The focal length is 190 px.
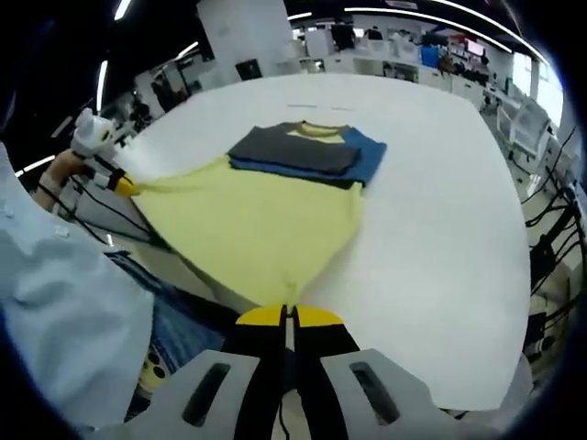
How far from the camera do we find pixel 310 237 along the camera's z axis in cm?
24.6

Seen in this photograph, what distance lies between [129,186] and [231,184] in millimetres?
206

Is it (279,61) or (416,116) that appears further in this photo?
(279,61)

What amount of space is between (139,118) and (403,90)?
5.849 metres

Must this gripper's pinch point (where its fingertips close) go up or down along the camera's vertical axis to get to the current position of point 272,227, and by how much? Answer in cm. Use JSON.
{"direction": "up", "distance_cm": 4.6}

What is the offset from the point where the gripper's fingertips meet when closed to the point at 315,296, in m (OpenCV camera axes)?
(0.016, 0.030, 0.078)

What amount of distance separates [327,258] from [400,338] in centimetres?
12.9

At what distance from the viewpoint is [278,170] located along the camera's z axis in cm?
35.4

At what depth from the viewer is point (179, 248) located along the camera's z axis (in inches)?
8.85

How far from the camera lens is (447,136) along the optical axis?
0.345 metres

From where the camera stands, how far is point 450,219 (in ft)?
0.716

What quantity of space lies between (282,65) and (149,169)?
8.826ft

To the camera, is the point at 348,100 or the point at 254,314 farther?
the point at 348,100

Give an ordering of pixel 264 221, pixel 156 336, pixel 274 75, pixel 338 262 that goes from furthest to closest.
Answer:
pixel 274 75, pixel 264 221, pixel 338 262, pixel 156 336

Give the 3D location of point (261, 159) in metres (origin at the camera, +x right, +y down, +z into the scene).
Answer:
(-0.059, -0.126, 0.386)

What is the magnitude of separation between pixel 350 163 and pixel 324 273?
0.204 metres

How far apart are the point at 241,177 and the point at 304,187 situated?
133 mm

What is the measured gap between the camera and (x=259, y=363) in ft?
0.183

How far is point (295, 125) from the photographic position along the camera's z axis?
1.543ft

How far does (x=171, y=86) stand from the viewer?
379.8 cm

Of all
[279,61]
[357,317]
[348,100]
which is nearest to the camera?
[357,317]

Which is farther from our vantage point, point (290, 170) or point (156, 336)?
point (290, 170)

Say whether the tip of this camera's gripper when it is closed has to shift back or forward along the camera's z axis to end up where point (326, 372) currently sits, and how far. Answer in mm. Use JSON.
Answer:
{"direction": "back", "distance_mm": 78}

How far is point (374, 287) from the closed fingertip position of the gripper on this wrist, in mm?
110

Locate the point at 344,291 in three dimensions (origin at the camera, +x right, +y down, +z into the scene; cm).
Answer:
(6.0, 7.9, 20.3)

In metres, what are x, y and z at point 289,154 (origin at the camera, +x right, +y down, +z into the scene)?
(-0.002, -0.136, 0.383)

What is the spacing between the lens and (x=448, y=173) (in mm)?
272
